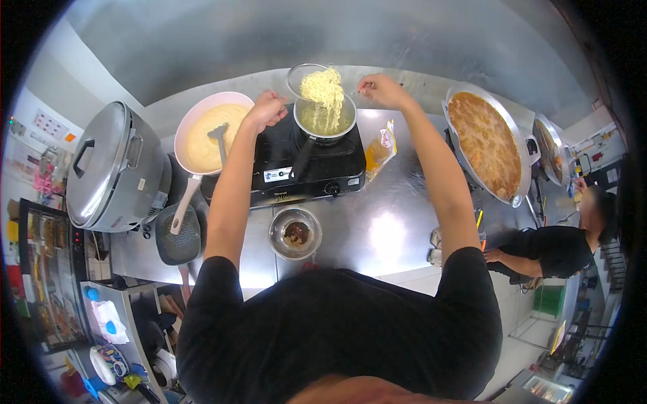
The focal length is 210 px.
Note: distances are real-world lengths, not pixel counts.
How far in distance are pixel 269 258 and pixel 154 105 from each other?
1132 mm

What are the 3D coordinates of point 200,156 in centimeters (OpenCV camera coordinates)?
(-39.5, -16.8, 61.2)

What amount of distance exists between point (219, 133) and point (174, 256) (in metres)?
0.536

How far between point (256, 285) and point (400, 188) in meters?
0.687

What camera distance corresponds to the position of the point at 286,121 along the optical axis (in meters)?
0.693

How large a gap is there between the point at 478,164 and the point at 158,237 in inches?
50.92

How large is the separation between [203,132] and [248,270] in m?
0.524

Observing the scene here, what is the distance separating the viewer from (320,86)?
49.4 centimetres

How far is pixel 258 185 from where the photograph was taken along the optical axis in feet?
2.213

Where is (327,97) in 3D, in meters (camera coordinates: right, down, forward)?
(0.027, -0.280, 0.486)

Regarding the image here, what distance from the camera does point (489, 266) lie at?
34.50 inches

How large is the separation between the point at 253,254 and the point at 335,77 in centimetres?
65.3

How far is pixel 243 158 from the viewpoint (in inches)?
15.65

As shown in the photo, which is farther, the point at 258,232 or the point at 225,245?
the point at 258,232

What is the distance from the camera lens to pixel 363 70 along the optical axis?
33.78 inches

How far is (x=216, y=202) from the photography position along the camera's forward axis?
375 millimetres

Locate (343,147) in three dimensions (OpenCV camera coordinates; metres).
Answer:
(0.089, -0.193, 0.665)

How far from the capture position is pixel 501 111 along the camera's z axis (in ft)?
1.930

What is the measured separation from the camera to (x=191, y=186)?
53.1 cm
